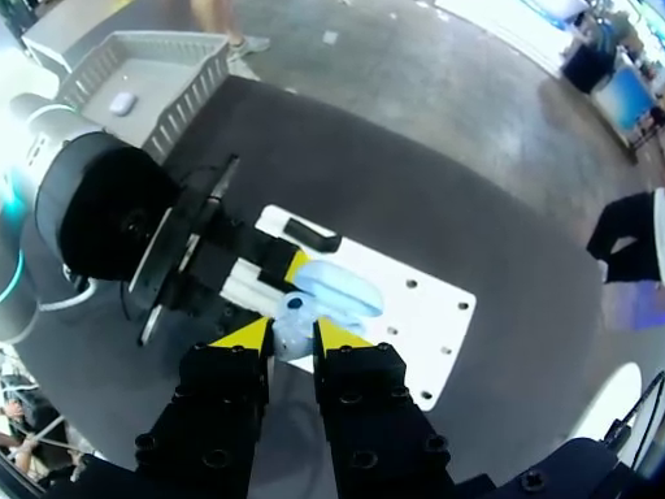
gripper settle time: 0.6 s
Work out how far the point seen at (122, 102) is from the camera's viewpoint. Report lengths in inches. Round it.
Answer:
13 in
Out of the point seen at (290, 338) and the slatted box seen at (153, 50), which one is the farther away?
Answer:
the slatted box
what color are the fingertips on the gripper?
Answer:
yellow
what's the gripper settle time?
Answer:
0.6 s
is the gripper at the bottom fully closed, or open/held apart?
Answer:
held apart, around a pale blue object
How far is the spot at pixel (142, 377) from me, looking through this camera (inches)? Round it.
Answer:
10 in
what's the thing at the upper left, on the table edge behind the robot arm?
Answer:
It's a plastic basket with slotted sides.
